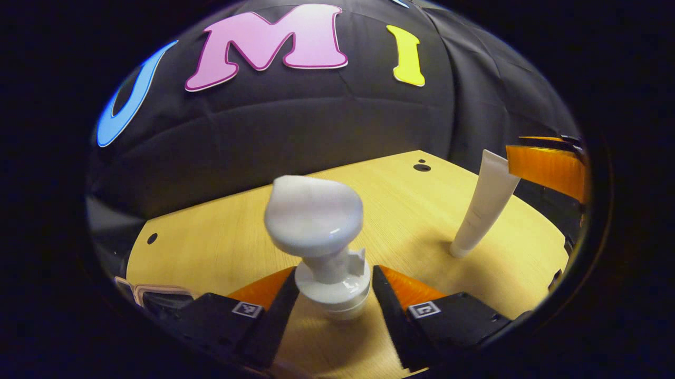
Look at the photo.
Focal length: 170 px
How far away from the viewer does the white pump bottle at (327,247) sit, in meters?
Around 0.060 meters.
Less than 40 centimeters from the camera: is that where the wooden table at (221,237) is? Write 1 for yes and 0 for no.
1
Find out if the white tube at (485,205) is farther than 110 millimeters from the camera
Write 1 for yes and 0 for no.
1
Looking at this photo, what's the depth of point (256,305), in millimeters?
Around 67 millimeters.
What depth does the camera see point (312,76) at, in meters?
Close to 0.291 meters.
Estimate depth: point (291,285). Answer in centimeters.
The depth is 10.6 centimeters.
